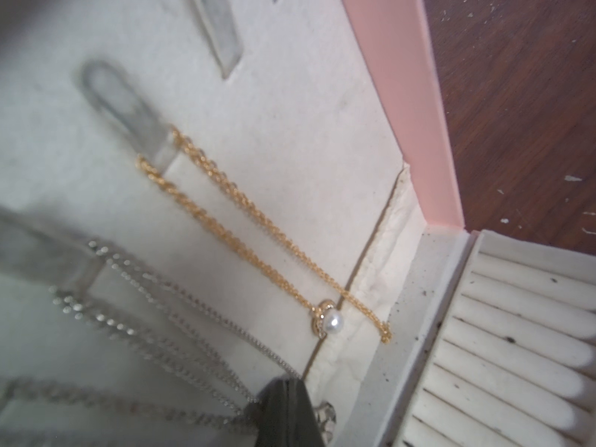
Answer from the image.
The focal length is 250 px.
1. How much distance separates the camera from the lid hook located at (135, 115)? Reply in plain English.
Its depth is about 0.053m.
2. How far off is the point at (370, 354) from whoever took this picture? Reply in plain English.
It's roughly 0.132m from the lens.
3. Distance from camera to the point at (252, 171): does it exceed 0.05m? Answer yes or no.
Yes
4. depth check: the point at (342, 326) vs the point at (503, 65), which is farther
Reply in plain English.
The point at (503, 65).
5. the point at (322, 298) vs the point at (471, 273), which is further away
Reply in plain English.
Probably the point at (471, 273).
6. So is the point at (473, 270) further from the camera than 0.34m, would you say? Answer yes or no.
No
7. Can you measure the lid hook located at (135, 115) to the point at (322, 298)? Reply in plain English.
I get 0.093m.
